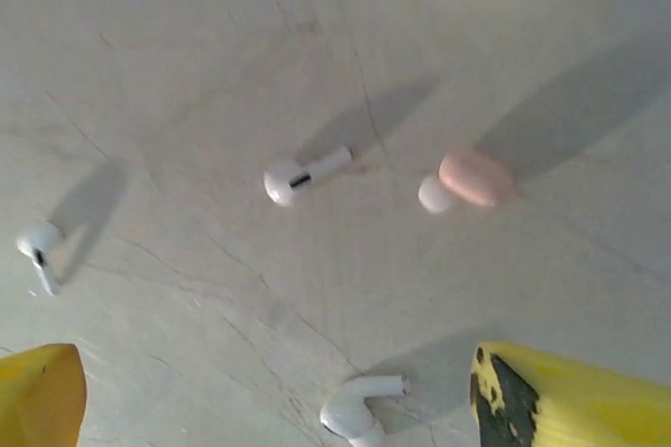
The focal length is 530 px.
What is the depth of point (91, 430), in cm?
24.2
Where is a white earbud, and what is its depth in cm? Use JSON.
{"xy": [346, 415], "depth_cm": 17.7}
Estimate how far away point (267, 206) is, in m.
0.200
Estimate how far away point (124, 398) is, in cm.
23.3
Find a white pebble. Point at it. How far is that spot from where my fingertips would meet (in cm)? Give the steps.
Where the fingertips would meet: pixel (275, 371), depth: about 9.3 cm
White pebble: pixel (432, 196), depth: about 16.5 cm
Forward = object depth - fingertip depth = 16.5 - 9.3 = 7.2 cm
Right of the fingertips: about 5.0 cm
Down from the fingertips: about -2.7 cm
Straight-line distance = sqrt(forward^2 + right^2 + down^2) = sqrt(7.2^2 + 5.0^2 + (-2.7)^2) = 9.2 cm
